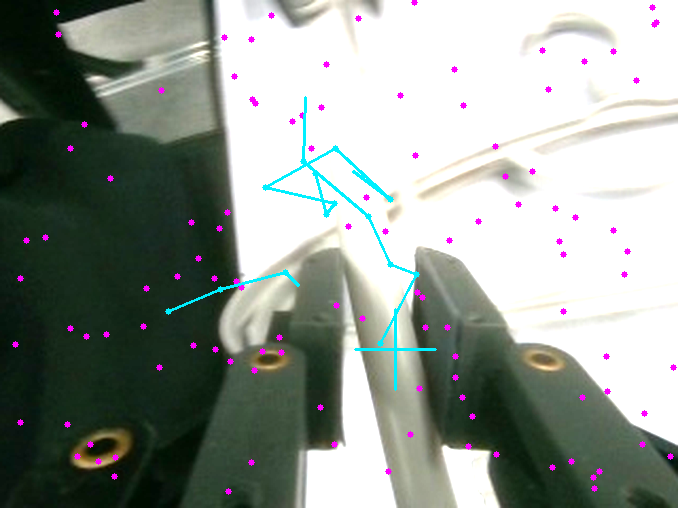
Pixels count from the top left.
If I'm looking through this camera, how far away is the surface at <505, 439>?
Seen from the camera, the surface at <505, 439> lies at a depth of 7.0 cm.
